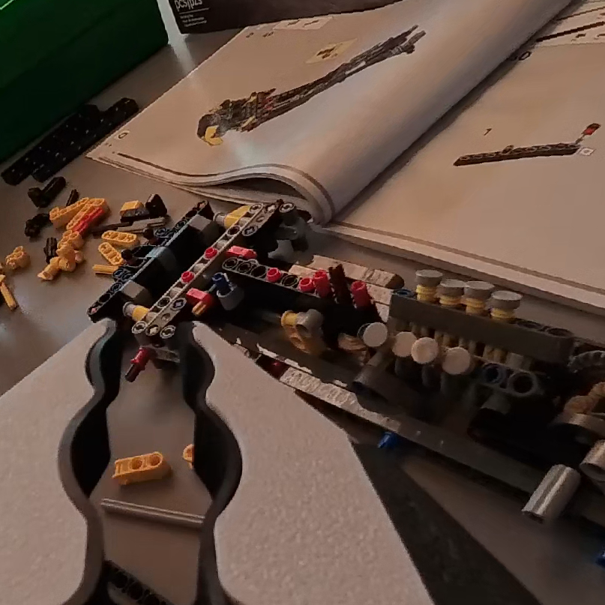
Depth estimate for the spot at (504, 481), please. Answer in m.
0.184 metres.
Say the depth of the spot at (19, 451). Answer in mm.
83 millimetres.
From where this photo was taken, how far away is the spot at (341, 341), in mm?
233 millimetres.
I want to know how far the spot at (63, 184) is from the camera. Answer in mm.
451 millimetres.
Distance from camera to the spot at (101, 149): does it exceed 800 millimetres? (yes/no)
No.
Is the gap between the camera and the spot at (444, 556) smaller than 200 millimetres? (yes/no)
Yes.
